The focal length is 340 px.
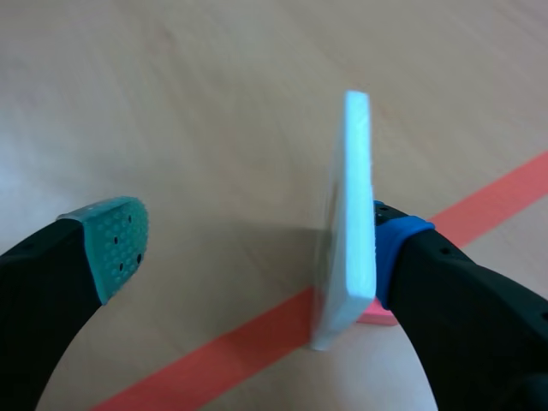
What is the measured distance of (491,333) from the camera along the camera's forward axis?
65 mm

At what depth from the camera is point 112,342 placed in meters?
0.150

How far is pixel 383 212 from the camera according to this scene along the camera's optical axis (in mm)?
109

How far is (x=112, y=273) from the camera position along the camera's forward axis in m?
0.124

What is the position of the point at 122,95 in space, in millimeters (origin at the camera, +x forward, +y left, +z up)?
(221, 104, 72)

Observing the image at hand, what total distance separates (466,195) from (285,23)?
182 millimetres

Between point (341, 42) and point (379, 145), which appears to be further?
point (341, 42)

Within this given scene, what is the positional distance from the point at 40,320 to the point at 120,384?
0.066m

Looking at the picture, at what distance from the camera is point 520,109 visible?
21.5 centimetres

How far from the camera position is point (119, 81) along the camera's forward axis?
0.227 metres

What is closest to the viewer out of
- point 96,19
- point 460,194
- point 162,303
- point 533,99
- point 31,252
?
point 31,252

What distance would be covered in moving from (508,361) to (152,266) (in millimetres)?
149

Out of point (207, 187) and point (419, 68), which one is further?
point (419, 68)

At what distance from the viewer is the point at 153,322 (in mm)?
154

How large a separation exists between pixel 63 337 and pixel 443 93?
24.2cm

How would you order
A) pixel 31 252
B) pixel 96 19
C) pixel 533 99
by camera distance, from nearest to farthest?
pixel 31 252
pixel 533 99
pixel 96 19

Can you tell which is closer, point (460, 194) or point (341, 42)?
point (460, 194)

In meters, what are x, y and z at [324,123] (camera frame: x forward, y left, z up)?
(0.210, -0.028, 0.050)

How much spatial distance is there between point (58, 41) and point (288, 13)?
175 millimetres

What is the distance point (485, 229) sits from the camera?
0.175m

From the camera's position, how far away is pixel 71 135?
20.6 centimetres

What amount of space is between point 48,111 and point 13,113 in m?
0.022

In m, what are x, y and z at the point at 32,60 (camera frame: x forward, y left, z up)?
(0.238, 0.178, 0.103)
